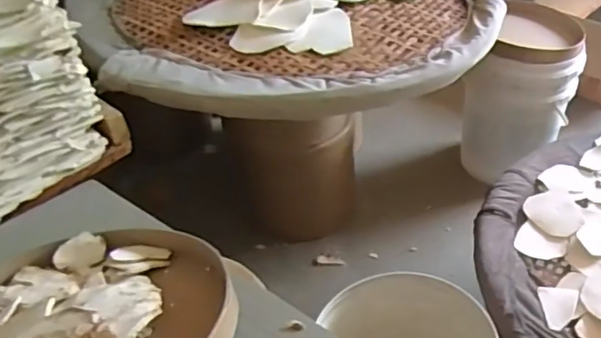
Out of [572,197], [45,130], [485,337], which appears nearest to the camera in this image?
[45,130]

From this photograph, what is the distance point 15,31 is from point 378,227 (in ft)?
3.275

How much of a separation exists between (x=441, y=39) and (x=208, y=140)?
3.036 ft

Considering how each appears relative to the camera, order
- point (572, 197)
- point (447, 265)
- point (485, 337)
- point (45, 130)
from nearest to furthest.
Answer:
point (45, 130) → point (485, 337) → point (572, 197) → point (447, 265)

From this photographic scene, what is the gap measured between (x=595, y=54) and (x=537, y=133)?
51.2cm

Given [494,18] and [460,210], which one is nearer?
[494,18]

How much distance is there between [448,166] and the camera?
164.9 centimetres

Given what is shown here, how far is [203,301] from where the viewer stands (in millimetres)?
658

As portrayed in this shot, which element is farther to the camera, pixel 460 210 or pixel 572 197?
pixel 460 210

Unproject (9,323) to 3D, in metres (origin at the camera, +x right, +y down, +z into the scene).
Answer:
(-0.277, 0.154, 0.625)

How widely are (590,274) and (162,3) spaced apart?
0.947 metres

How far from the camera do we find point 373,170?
5.668 ft

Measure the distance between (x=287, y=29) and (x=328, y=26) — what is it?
2.93 inches

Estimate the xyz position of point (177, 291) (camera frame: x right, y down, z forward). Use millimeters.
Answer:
(-131, 139, 678)

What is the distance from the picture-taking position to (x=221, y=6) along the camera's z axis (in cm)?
114.1

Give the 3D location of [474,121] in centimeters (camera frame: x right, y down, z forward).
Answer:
(48.2, -13.0, 150.2)

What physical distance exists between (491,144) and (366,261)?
0.460 metres

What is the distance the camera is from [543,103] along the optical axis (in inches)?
52.17

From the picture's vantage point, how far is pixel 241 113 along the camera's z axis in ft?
3.105

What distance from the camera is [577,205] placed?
3.329ft

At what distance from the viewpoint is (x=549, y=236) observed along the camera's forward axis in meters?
0.989

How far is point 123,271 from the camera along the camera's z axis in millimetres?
687
